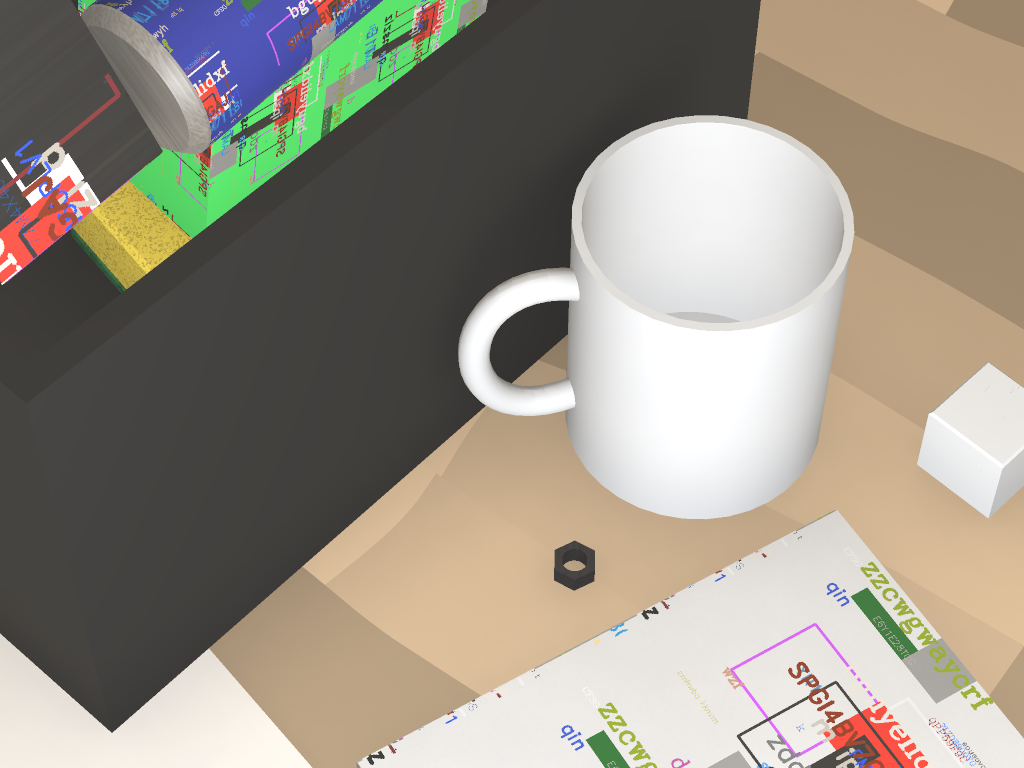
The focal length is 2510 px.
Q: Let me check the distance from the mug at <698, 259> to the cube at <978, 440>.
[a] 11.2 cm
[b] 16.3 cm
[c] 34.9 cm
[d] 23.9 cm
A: [a] 11.2 cm
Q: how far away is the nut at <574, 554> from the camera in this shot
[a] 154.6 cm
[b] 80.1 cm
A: [b] 80.1 cm
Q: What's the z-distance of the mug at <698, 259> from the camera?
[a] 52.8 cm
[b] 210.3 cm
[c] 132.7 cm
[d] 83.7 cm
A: [d] 83.7 cm
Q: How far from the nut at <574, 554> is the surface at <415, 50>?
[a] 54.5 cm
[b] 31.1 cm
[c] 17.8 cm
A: [c] 17.8 cm
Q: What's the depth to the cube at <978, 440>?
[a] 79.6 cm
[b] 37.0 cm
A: [a] 79.6 cm
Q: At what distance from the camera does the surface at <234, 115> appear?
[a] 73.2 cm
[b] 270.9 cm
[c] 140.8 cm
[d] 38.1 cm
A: [a] 73.2 cm
